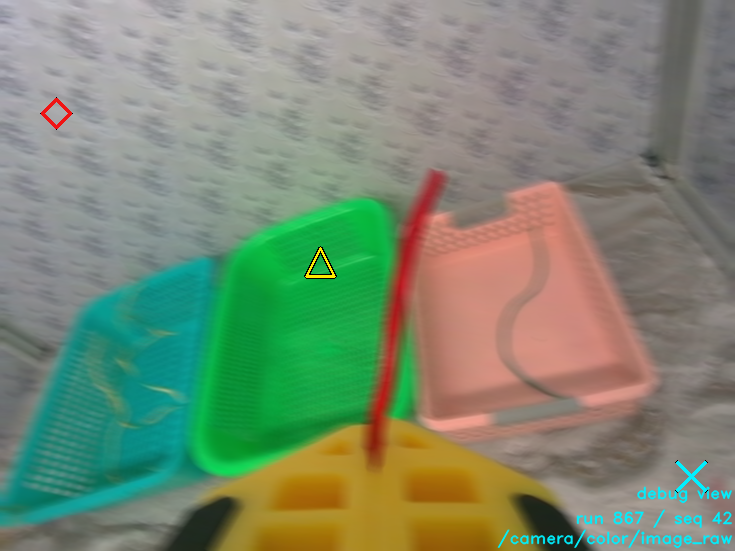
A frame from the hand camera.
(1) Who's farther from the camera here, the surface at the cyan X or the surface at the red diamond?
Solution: surface at the red diamond
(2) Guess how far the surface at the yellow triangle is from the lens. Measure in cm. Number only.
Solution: 72.7
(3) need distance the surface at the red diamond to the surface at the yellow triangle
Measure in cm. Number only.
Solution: 40.9
